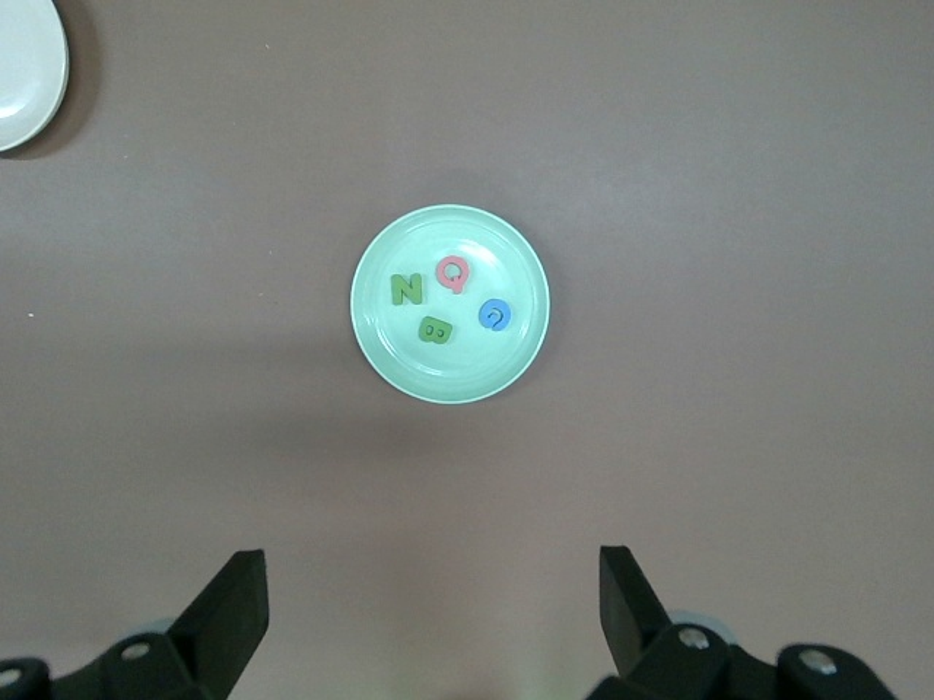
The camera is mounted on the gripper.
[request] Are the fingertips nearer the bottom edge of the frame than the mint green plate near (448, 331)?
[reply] Yes.
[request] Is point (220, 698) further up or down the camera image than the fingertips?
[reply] Point (220, 698) is further down in the camera image.
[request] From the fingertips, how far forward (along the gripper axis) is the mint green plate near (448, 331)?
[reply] Still 428mm.
